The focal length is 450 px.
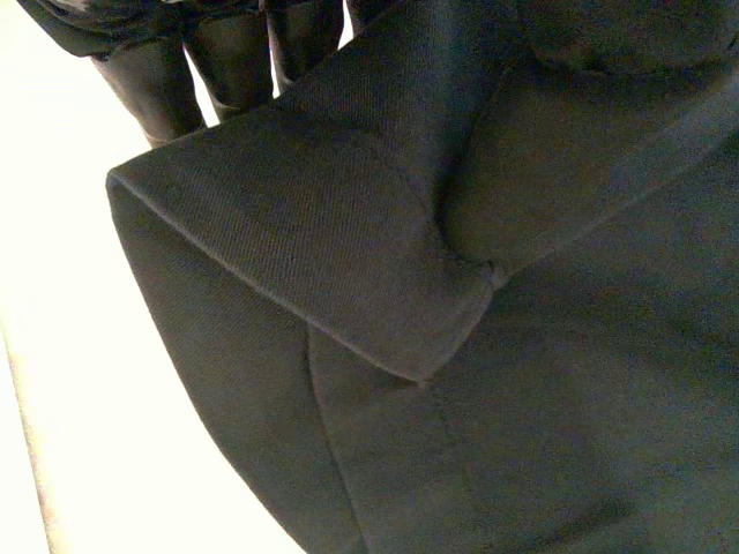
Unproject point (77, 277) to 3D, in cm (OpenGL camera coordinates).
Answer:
(-38.7, 0.4, -59.5)

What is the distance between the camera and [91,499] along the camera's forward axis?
0.528m

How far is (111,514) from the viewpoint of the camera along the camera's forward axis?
521mm

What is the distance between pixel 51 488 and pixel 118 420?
4.22 inches

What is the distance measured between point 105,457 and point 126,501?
5.8 centimetres

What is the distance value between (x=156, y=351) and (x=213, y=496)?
0.624ft

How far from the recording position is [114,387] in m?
0.560

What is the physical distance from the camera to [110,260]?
60.1 cm

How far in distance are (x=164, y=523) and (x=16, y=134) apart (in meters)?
0.568

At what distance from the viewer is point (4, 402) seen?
544mm

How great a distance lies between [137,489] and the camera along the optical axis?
526mm

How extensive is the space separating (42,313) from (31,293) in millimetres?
31

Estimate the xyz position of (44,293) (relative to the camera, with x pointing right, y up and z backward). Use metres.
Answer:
(-0.428, -0.017, -0.590)

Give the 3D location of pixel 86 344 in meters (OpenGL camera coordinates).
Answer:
(-0.363, -0.081, -0.574)

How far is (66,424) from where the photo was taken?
1.810 ft

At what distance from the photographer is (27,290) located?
1.936 feet

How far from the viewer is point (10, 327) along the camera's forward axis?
0.580m

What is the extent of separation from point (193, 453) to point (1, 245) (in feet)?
1.268
